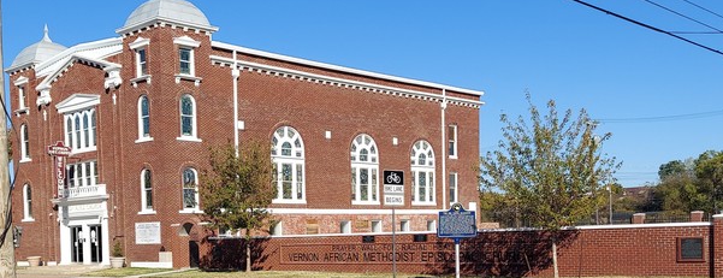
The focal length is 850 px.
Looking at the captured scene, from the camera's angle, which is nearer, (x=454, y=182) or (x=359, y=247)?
(x=359, y=247)

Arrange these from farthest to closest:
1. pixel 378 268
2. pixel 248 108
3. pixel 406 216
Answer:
pixel 406 216, pixel 248 108, pixel 378 268

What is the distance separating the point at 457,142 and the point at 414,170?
4.52 m

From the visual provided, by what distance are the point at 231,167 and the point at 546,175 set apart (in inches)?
574

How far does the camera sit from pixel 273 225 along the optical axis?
139 feet

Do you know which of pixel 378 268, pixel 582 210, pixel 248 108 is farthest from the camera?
pixel 248 108

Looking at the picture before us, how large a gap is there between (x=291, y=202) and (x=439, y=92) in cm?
1471

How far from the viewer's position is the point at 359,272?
30.9 metres

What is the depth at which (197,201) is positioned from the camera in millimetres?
40337

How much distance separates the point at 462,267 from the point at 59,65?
2845 cm

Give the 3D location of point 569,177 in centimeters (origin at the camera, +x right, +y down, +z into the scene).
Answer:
(588, 109, 2378)

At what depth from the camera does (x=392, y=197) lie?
21977 millimetres

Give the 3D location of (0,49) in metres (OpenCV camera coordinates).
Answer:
(-3.49, -0.86, 8.30)

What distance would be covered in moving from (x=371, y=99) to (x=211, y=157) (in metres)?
17.0

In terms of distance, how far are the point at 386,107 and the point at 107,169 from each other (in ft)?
56.8

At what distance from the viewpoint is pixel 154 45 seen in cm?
4010

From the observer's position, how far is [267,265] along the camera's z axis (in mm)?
34712

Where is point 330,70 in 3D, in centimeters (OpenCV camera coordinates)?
(-178, -392, 4856)

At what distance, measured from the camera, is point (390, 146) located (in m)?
52.2

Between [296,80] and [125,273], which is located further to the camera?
[296,80]

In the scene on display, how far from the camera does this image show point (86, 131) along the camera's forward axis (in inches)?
1774

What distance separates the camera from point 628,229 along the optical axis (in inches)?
920

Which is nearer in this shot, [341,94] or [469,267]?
[469,267]
